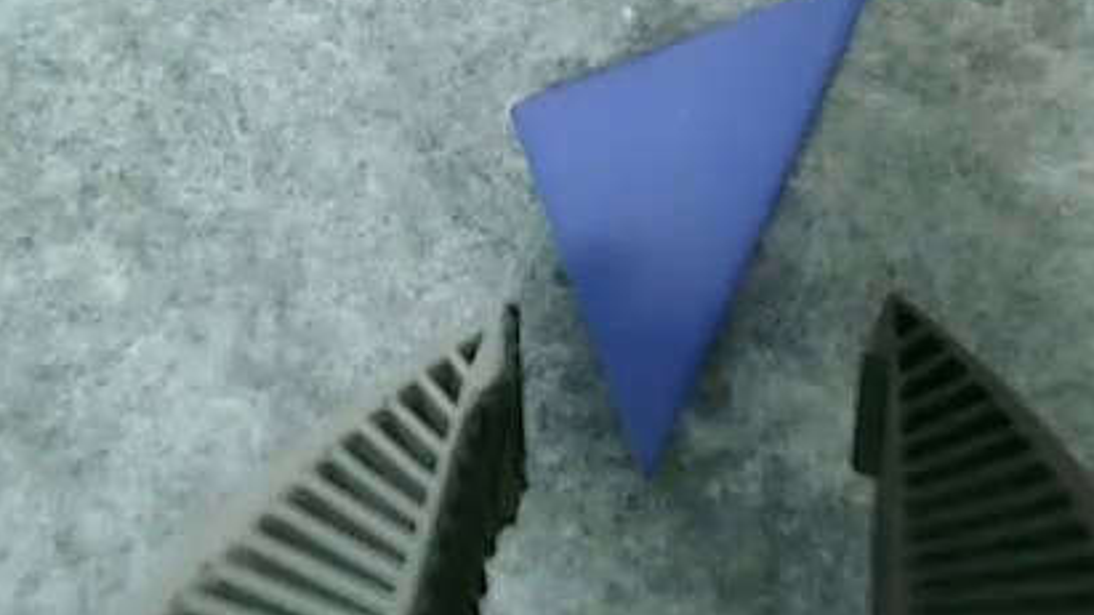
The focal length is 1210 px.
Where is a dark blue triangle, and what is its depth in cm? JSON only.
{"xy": [677, 179], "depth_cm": 12.6}
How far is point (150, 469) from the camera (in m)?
0.13
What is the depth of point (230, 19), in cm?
13.6
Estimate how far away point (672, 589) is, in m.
0.13
